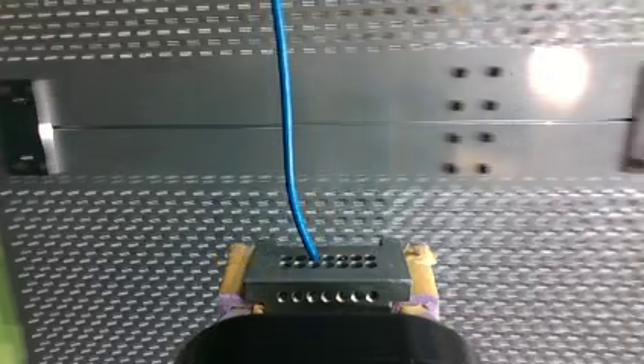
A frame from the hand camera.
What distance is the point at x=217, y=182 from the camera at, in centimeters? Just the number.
47.7
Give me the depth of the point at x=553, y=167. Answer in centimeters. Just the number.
43.8
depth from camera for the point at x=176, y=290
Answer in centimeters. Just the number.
51.8
